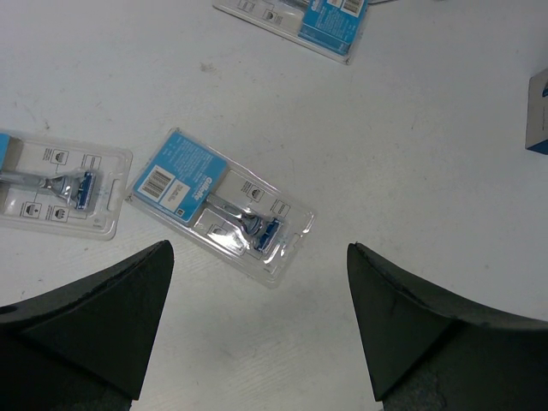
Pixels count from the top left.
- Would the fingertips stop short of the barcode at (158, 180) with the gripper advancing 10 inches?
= No.
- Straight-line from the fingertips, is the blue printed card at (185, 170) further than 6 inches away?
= Yes.
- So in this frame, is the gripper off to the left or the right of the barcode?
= right
